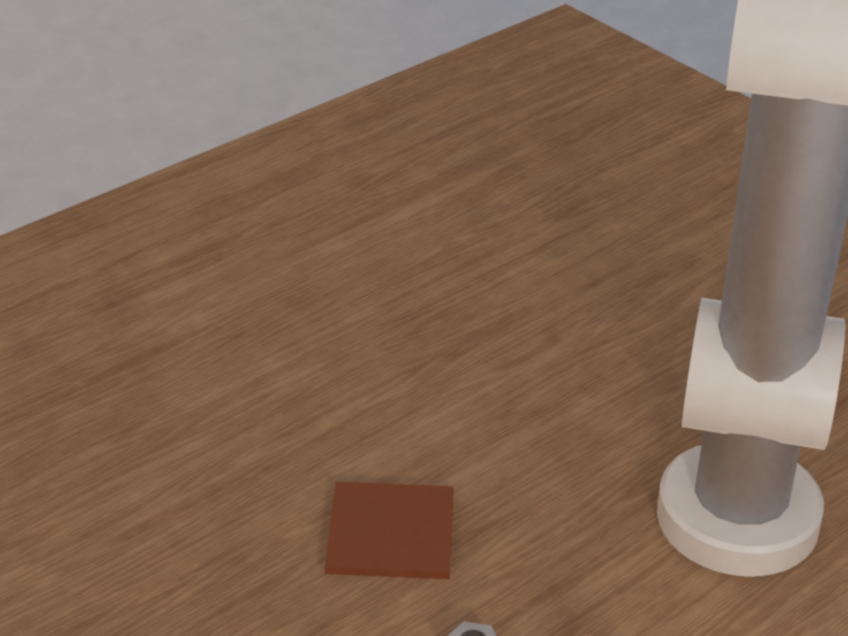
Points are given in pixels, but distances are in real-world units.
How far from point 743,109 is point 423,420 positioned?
69.1cm

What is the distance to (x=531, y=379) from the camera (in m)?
1.646

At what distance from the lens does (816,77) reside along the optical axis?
1.111 meters

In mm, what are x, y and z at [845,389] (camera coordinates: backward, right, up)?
(-1640, 404, -68)

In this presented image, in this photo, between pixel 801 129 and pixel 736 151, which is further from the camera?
pixel 736 151

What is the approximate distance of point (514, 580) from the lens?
1435 mm

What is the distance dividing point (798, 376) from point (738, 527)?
0.167m

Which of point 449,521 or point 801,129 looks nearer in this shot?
point 801,129

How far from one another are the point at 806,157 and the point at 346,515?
0.531 meters

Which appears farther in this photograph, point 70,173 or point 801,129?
point 70,173

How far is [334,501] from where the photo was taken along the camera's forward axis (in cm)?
149.6

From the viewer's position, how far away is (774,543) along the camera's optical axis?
1.424 m

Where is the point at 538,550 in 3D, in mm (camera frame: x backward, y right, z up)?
(-1463, 98, -199)

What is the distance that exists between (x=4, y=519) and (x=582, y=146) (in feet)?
2.722

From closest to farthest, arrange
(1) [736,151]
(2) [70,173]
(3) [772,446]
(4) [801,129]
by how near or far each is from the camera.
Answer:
(4) [801,129] → (3) [772,446] → (1) [736,151] → (2) [70,173]

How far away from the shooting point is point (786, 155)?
3.868ft

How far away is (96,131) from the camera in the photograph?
351.7cm

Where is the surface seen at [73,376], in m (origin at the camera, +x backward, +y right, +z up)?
(-1.640, -0.335, -0.056)

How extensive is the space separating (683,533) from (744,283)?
0.861ft

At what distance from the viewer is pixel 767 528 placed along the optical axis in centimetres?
143.8

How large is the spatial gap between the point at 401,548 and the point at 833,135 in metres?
0.523

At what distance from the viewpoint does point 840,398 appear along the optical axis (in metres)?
1.629

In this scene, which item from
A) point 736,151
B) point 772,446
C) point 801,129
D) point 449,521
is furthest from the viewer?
point 736,151
